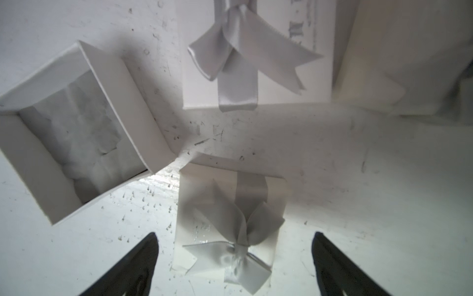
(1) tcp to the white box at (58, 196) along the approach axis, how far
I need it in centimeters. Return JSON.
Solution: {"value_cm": 1.6}
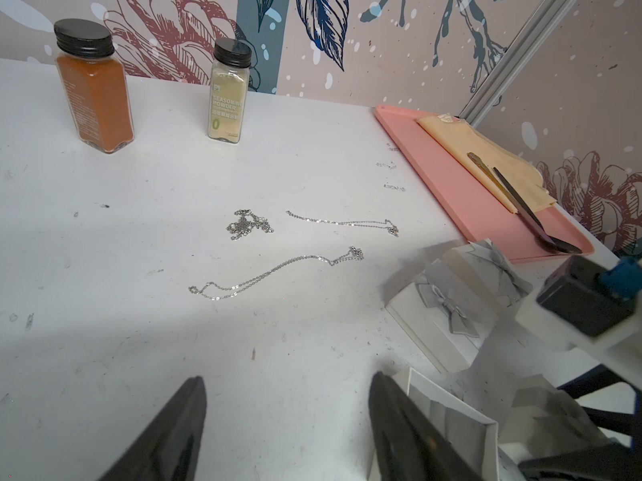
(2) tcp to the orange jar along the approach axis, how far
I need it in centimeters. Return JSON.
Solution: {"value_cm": 21.7}
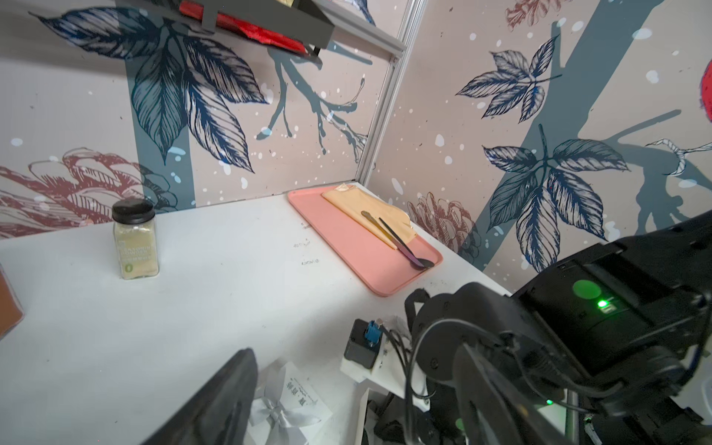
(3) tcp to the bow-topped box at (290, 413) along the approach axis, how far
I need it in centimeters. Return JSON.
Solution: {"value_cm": 8.3}
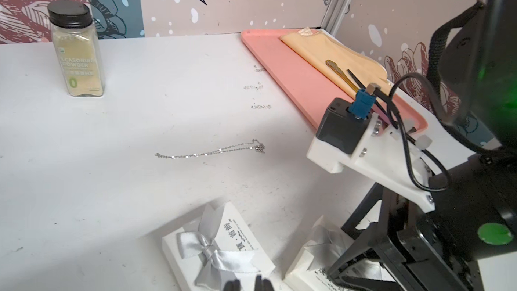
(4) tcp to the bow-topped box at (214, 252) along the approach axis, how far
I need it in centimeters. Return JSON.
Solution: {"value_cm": 9.1}
